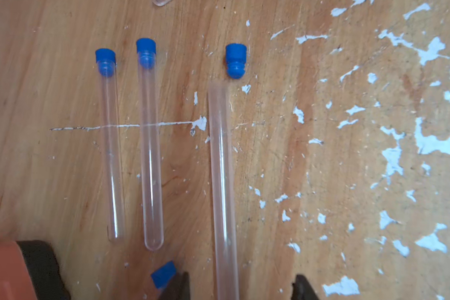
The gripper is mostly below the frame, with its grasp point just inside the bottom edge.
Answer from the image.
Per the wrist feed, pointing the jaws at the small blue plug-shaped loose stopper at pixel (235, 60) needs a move up.
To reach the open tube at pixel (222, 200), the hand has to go left.
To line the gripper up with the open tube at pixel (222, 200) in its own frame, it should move 15 mm to the left and 27 mm down.
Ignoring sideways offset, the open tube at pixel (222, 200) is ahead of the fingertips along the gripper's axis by 82 mm.
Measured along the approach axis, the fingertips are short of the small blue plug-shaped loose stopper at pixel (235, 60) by 128 mm.
